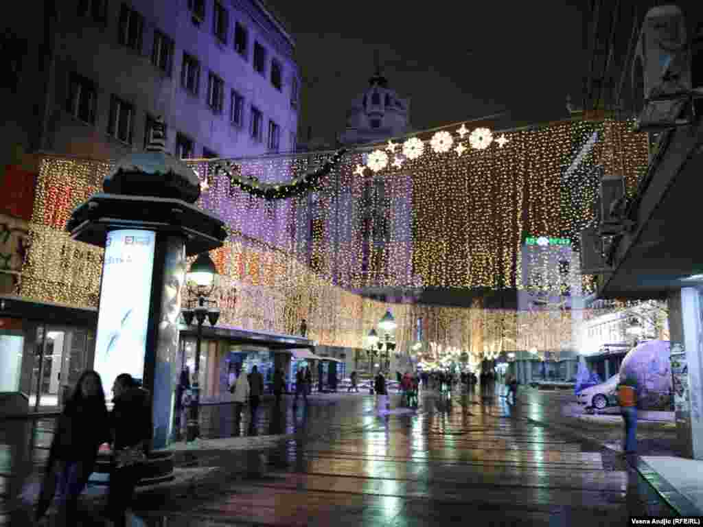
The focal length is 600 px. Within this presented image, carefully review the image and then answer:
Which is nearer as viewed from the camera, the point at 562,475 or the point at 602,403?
the point at 562,475

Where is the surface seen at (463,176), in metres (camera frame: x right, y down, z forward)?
(3.37, -2.62, 18.06)

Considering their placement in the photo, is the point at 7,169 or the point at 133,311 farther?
the point at 7,169

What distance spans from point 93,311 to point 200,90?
45.1ft

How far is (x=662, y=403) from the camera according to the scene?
2405 cm

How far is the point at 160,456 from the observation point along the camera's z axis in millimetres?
9070

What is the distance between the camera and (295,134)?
4284 centimetres

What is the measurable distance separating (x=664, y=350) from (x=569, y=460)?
1323 centimetres

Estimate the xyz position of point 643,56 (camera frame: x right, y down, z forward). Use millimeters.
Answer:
(3264, -2313, 6680)

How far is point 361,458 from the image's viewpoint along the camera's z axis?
1240 centimetres

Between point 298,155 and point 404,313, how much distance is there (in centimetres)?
6458

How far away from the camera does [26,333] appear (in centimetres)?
2209

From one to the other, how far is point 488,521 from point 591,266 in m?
8.07

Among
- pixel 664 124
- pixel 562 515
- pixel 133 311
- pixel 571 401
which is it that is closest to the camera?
pixel 664 124

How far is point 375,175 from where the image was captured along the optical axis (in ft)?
69.3

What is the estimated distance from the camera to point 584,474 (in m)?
10.7

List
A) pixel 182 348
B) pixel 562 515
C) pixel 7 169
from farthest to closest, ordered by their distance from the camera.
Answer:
1. pixel 182 348
2. pixel 7 169
3. pixel 562 515

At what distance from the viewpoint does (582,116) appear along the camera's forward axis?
37.0ft

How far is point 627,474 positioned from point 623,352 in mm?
48182

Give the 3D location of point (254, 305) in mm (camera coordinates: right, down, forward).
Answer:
(-5723, 2488, 35219)

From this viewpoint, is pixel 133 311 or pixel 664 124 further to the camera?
pixel 133 311

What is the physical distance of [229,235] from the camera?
29766 mm

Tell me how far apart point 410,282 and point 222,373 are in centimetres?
1284
